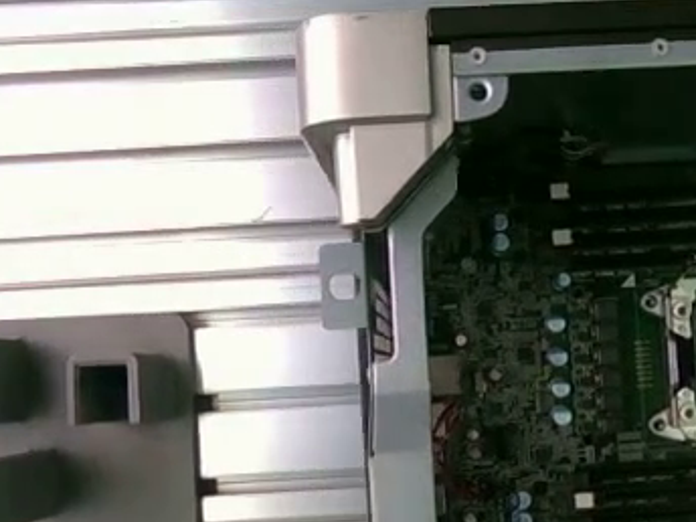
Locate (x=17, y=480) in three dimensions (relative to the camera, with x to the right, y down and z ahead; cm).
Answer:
(-14.0, 9.4, 35.2)

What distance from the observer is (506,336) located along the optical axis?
0.36 meters

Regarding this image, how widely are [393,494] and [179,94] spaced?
0.26m

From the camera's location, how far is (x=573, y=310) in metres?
0.35

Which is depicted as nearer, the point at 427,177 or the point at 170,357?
the point at 427,177

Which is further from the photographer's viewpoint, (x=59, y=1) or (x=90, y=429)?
(x=59, y=1)

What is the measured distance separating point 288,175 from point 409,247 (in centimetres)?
17.7

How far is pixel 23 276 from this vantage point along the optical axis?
1.331 ft

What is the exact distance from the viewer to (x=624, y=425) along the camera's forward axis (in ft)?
1.13

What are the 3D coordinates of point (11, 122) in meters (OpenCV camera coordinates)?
(-0.159, -0.065, 0.415)

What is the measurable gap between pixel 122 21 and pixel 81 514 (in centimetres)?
23.6

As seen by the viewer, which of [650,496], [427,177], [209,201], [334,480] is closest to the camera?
[427,177]

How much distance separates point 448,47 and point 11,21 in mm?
280

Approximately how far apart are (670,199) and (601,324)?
0.218 ft

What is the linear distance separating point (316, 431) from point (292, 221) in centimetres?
10.1

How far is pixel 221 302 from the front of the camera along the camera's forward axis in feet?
1.29

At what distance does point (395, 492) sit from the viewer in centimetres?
20.6

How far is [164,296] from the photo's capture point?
39.6 centimetres

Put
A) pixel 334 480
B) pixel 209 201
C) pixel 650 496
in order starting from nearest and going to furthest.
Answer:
1. pixel 650 496
2. pixel 334 480
3. pixel 209 201

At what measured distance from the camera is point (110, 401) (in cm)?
36.9

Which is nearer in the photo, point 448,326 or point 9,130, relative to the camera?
point 448,326

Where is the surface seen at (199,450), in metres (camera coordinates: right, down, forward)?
(-0.070, 0.090, 0.384)

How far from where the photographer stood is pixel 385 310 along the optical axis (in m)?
0.23
